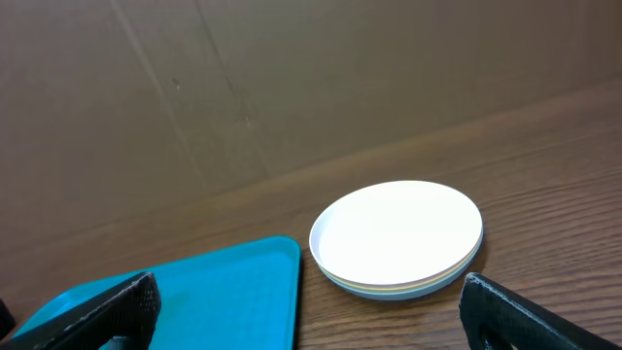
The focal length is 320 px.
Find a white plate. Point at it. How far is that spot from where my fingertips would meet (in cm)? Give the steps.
Where the fingertips would meet: pixel (307, 289), depth ≈ 9.5 cm
White plate: pixel (398, 231), depth ≈ 36.6 cm
Forward = object depth - fingertip depth = 36.6 - 9.5 = 27.1 cm
Right of the fingertips ≈ 10.6 cm
Down from the fingertips ≈ 3.3 cm
Straight-line distance = √(forward² + right² + down²) = √(27.1² + 10.6² + 3.3²) = 29.3 cm
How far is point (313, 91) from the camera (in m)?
0.572
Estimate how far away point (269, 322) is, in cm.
31.8
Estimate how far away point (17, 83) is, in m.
0.607
